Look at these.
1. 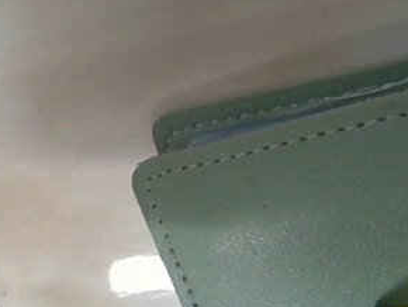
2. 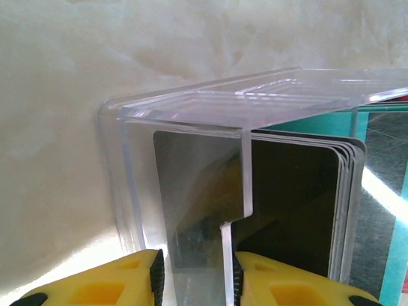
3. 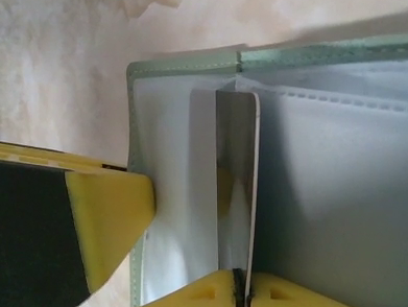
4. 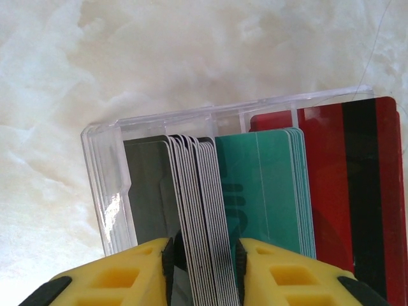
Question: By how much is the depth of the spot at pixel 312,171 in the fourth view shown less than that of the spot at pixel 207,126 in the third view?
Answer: 0.9 inches

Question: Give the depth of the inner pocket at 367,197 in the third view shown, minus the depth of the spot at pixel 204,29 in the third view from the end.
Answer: -1.0 inches

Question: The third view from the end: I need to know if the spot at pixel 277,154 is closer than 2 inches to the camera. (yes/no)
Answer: No

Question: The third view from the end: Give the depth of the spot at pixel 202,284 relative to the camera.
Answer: 3.4 inches

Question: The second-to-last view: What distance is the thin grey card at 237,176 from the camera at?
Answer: 4.0 inches

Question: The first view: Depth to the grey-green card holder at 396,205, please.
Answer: 3.2 inches

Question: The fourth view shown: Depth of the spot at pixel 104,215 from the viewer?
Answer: 5.2 inches

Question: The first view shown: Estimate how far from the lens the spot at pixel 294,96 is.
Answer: 3.8 inches

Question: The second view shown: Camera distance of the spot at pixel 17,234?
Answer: 3.3 inches

